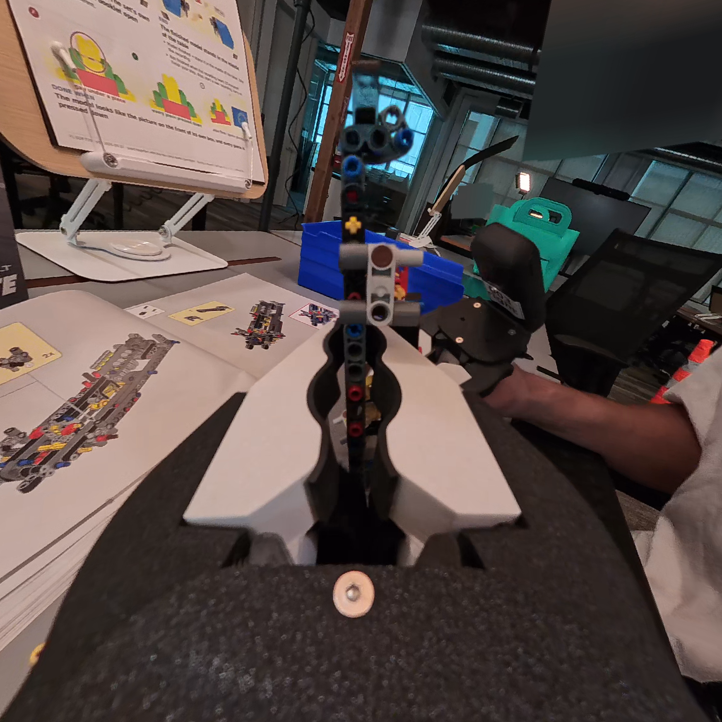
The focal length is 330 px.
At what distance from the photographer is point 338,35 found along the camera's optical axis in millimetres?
4934

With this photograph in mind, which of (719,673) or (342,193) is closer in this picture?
(342,193)

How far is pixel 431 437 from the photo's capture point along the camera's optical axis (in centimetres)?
8.2

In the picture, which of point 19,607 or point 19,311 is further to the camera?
point 19,311

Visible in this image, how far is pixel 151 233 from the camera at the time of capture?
57.5 cm

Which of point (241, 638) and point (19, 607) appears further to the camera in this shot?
point (19, 607)

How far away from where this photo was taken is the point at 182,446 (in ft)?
0.258

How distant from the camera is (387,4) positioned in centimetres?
443.9

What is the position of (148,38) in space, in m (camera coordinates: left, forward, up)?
(0.234, 0.370, 0.355)

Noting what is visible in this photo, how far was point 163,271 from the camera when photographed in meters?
0.465

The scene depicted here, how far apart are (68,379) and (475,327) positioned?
31.4 centimetres

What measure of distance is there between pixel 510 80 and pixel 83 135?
651.6 centimetres

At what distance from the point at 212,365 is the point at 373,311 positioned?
238 millimetres

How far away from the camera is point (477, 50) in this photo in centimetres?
443.5

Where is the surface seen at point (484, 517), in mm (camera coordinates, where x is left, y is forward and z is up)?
(-24, 64, -30)

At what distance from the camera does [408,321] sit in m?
0.104

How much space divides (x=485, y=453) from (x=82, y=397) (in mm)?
274

